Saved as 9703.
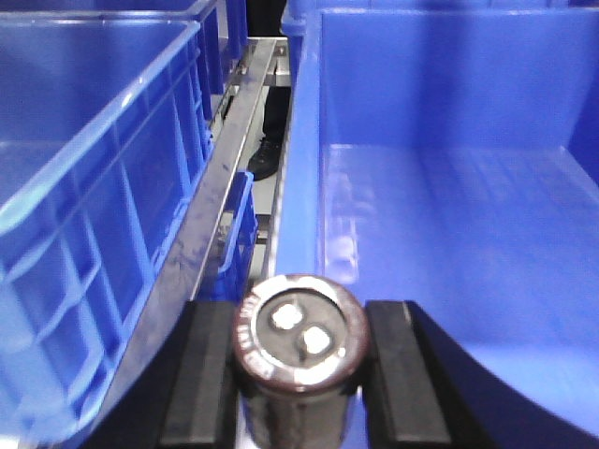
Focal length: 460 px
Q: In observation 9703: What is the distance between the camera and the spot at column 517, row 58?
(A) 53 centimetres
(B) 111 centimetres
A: (A)
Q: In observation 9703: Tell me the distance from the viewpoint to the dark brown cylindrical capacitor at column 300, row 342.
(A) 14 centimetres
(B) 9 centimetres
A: (B)
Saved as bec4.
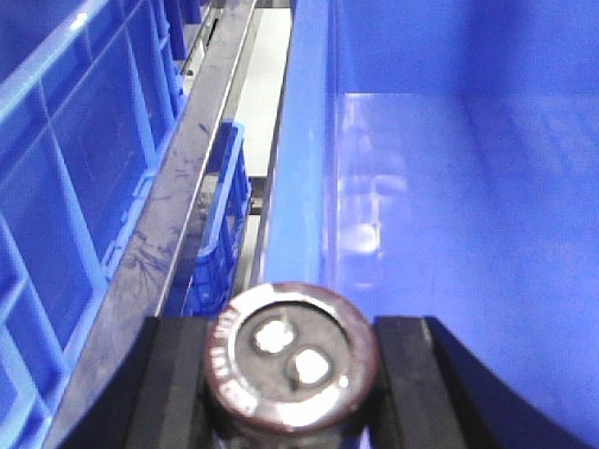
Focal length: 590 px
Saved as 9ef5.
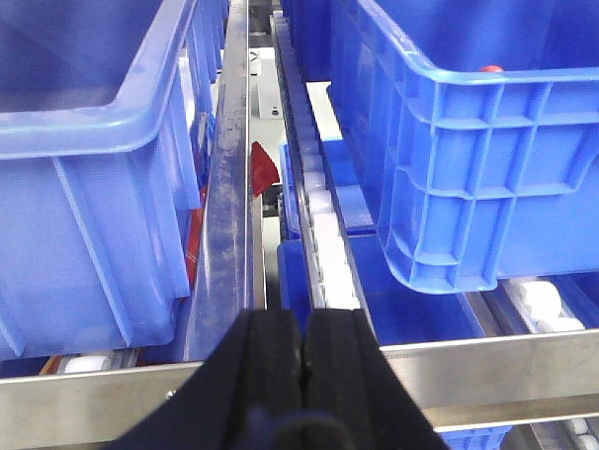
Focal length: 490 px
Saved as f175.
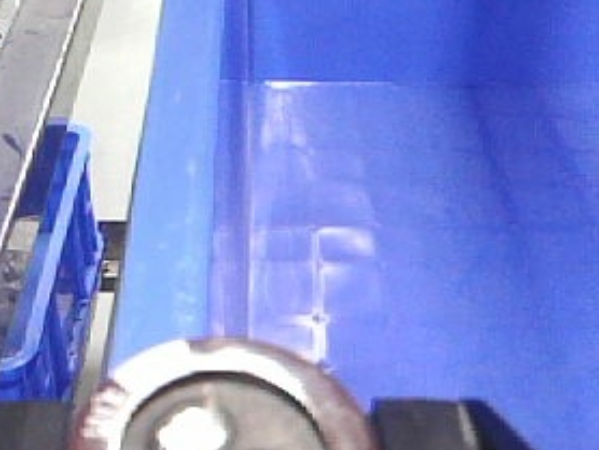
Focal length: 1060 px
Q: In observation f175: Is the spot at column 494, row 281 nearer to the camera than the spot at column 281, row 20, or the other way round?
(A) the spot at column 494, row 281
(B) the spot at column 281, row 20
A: (A)
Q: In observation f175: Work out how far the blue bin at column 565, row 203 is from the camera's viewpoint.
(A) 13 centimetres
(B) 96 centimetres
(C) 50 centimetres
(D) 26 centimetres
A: (C)
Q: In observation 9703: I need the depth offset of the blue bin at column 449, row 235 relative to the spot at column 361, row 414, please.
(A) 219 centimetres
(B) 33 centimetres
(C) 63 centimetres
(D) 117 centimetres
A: (B)
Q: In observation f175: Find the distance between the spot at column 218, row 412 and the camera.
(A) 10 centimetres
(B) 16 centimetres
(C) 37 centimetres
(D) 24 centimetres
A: (A)
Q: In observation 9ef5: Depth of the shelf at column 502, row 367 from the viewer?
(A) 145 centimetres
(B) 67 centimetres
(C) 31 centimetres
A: (C)
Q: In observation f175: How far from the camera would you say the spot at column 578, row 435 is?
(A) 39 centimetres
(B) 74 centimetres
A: (A)
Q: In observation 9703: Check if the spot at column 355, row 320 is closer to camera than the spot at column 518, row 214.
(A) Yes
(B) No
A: (A)
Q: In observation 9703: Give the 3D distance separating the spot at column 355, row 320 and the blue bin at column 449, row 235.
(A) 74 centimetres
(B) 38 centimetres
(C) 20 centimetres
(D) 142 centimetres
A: (B)
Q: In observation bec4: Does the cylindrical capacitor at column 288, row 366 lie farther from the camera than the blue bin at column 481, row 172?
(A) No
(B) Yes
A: (A)
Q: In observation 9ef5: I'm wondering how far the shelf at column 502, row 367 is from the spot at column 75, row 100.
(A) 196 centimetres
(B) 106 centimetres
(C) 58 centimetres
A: (C)
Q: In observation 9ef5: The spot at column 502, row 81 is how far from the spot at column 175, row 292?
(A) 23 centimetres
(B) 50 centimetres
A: (A)
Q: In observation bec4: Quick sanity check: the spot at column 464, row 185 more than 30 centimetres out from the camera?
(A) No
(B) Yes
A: (B)
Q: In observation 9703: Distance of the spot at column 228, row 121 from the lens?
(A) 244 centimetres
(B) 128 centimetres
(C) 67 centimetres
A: (C)
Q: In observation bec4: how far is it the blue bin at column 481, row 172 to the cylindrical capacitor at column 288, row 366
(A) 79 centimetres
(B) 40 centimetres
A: (B)
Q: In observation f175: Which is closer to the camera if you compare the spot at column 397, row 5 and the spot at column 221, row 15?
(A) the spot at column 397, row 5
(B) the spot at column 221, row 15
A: (B)
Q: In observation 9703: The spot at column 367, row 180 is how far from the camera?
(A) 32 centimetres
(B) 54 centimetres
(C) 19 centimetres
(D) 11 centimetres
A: (B)
